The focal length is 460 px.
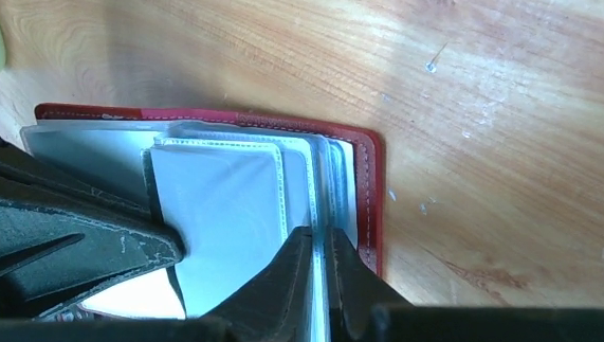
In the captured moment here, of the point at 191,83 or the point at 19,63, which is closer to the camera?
the point at 191,83

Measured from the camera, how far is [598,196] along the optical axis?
9.7cm

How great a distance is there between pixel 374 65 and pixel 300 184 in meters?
0.044

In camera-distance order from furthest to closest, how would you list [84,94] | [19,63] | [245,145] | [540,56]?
[19,63] > [84,94] > [245,145] > [540,56]

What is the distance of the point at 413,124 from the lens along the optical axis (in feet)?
0.409

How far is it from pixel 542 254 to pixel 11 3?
34.9cm

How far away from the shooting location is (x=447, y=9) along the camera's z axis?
108 millimetres

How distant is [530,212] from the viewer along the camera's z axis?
0.357ft

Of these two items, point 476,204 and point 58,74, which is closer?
point 476,204

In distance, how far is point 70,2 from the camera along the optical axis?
0.815 feet

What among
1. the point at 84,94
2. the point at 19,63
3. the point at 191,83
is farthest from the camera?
the point at 19,63

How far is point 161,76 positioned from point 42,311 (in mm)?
109

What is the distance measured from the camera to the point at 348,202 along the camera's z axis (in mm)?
143

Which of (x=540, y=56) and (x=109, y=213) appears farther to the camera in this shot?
(x=109, y=213)

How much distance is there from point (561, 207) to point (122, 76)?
8.17 inches

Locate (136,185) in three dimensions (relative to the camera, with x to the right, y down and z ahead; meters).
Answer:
(-0.064, 0.006, 0.180)

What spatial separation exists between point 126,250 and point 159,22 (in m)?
0.096

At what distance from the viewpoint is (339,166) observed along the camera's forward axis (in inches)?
5.54

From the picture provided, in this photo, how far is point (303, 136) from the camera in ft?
0.468

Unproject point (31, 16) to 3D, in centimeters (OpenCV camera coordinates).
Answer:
(-17.0, -9.7, 29.3)

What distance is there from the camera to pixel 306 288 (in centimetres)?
10.0

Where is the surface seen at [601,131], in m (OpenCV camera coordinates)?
(0.063, -0.008, 0.093)

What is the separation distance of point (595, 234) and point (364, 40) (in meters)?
0.076
